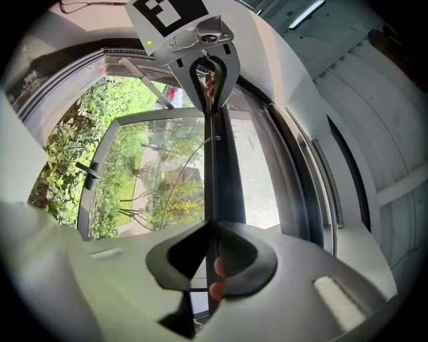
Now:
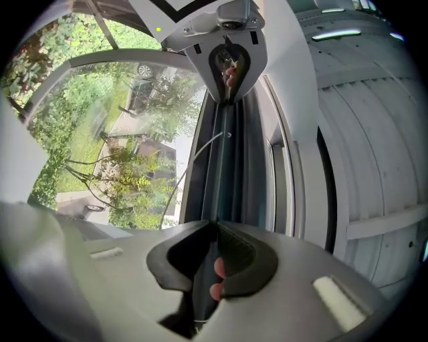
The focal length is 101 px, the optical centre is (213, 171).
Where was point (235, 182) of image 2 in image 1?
[303, 188]
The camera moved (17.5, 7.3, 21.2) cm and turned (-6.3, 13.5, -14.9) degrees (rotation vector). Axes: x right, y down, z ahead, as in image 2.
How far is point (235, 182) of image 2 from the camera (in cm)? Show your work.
Same point in image 1: (303, 188)
Lens distortion: too large to triangulate
Estimated depth ≈ 12.2 cm
